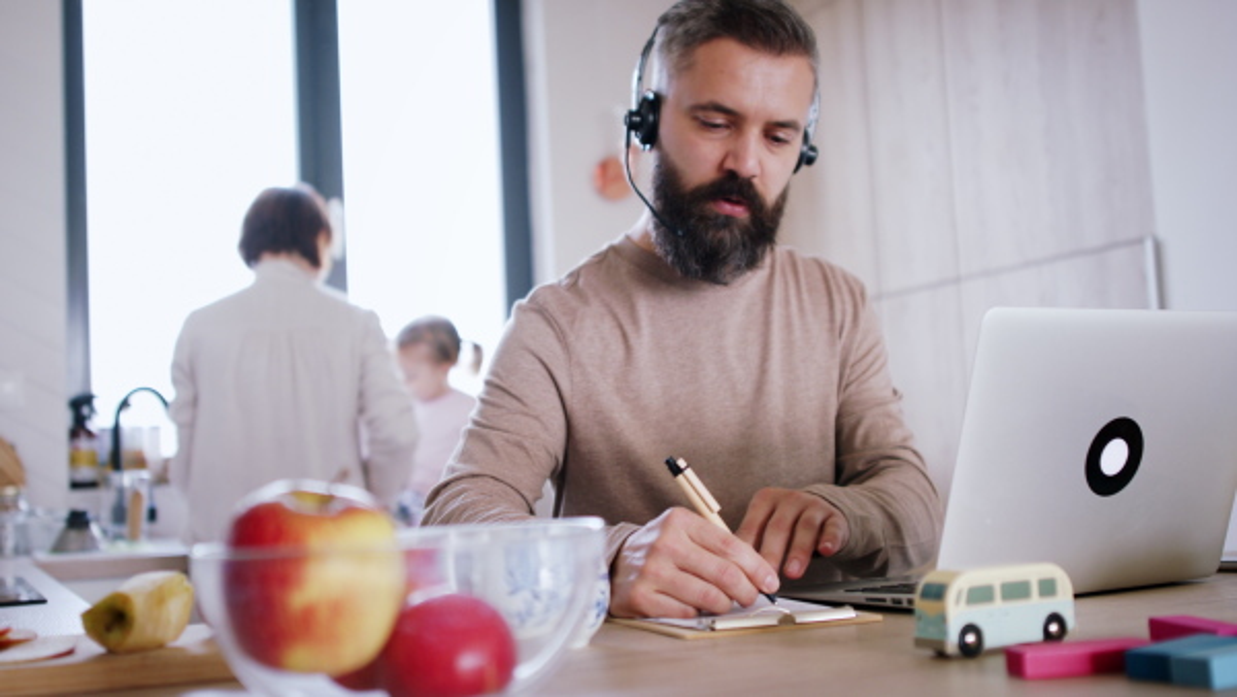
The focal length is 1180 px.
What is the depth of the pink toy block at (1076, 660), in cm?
65.9
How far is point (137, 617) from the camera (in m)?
0.853
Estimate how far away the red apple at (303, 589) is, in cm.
48.0
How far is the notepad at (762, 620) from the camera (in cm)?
92.0
